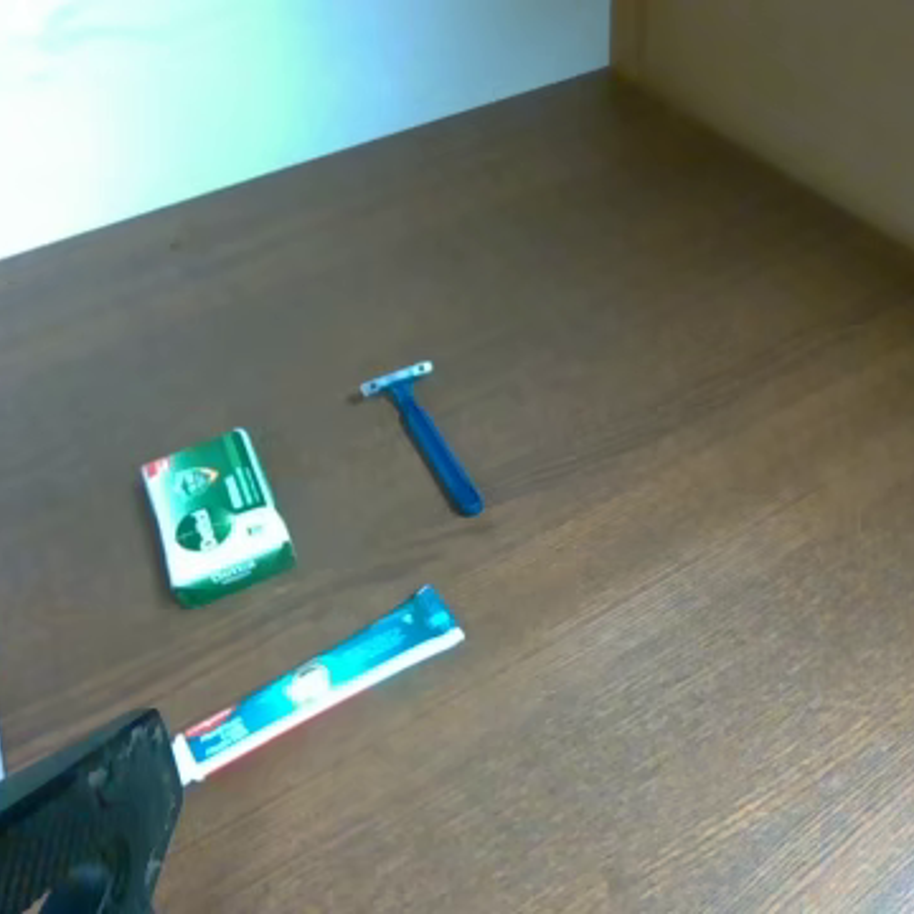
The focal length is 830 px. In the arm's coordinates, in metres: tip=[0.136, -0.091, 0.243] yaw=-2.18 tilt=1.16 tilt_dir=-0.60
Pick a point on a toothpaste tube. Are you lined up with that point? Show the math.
Toothpaste tube: at (415, 633)
Where the gripper would land, going straight down: below the picture
Error right in the picture ≈ -0.078 m
Error up in the picture ≈ 0.156 m
Picture right, in the arm's axes = (cos(yaw), sin(yaw)) = (cos(-2.18), sin(-2.18)) = (-0.572, -0.820)
Picture up, in the arm's axes = (-sin(yaw), cos(yaw)) = (0.820, -0.572)
Move = error right × picture right + error up × picture up = -0.078 × (-0.572, -0.820) + 0.156 × (0.820, -0.572) = (0.173, -0.025) m
Goal = tip + move = (0.136, -0.091) + (0.173, -0.025) = (0.309, -0.116) m
Distance to move = √(0.173² + (-0.025)²) = 0.175 m
Lined up (within 0.02 m)? 0.175 ≥ 0.02, so no
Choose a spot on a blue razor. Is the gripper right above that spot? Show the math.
Blue razor: at (392, 382)
Where the gripper would land, going straight down: below the picture
Error right in the picture ≈ -0.116 m
Error up in the picture ≈ 0.327 m
Picture right, in the arm's axes = (cos(yaw), sin(yaw)) = (cos(-2.18), sin(-2.18)) = (-0.572, -0.820)
Picture up, in the arm's axes = (-sin(yaw), cos(yaw)) = (0.820, -0.572)
Move = error right × picture right + error up × picture up = -0.116 × (-0.572, -0.820) + 0.327 × (0.820, -0.572) = (0.334, -0.092) m
Goal = tip + move = (0.136, -0.091) + (0.334, -0.092) = (0.470, -0.183) m
Distance to move = √(0.334² + (-0.092)²) = 0.346 m
Lined up (within 0.02 m)? 0.346 ≥ 0.02, so no
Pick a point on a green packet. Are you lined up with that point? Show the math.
Green packet: at (224, 534)
Where the gripper would land, going straight down: below the picture
Error right in the picture ≈ -0.176 m
Error up in the picture ≈ 0.199 m
Picture right, in the arm's axes = (cos(yaw), sin(yaw)) = (cos(-2.18), sin(-2.18)) = (-0.572, -0.820)
Picture up, in the arm's axes = (-sin(yaw), cos(yaw)) = (0.820, -0.572)
Move = error right × picture right + error up × picture up = -0.176 × (-0.572, -0.820) + 0.199 × (0.820, -0.572) = (0.264, 0.030) m
Goal = tip + move = (0.136, -0.091) + (0.264, 0.030) = (0.400, -0.061) m
Distance to move = √(0.264² + 0.030²) = 0.266 m
Lined up (within 0.02 m)? 0.266 ≥ 0.02, so no
